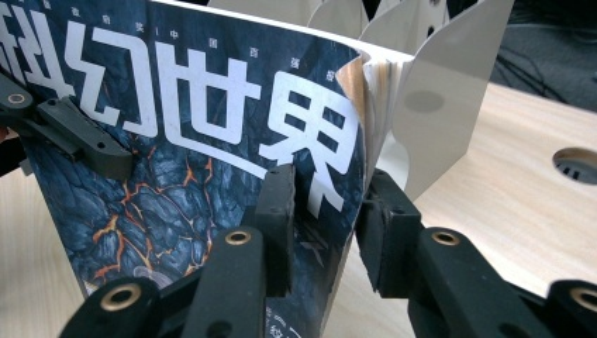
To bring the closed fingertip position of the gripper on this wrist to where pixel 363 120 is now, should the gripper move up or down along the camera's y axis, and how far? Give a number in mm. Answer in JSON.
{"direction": "up", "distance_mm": 18}

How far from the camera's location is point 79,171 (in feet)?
0.58

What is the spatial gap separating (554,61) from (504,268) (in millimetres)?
1723

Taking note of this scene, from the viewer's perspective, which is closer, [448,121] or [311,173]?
[311,173]

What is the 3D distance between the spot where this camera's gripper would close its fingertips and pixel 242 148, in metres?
0.03

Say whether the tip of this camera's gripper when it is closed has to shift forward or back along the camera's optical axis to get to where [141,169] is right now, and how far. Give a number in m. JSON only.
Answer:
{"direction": "forward", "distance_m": 0.046}

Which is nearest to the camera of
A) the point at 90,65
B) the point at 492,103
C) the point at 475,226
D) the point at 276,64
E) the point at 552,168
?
the point at 276,64

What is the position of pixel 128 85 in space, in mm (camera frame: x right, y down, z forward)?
(-76, -37, 136)

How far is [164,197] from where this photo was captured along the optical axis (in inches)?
6.36

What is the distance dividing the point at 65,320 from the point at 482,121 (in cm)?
47.4

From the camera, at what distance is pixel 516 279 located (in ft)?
0.77

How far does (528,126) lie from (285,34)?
364 millimetres

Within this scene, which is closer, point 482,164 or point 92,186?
point 92,186

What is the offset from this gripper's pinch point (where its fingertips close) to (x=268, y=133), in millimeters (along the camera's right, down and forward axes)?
(-19, -18, -10)

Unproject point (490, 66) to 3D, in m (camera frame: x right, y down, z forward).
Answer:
(0.164, -0.087, 0.258)

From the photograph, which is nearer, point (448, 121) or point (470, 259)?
point (470, 259)

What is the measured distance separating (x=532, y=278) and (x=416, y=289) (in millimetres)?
229

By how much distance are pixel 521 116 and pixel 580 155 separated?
0.230 ft

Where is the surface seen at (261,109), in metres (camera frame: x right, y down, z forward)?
(-0.012, -0.019, 0.099)

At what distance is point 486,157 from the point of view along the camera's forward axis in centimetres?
31.9

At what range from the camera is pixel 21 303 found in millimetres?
296

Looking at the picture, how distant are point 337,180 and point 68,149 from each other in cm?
13.7

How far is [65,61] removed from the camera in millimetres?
142

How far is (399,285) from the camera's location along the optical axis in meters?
0.08

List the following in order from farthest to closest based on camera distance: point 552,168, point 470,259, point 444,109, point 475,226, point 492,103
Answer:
1. point 492,103
2. point 552,168
3. point 475,226
4. point 444,109
5. point 470,259

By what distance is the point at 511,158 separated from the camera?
1.025 feet

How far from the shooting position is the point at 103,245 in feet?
0.67
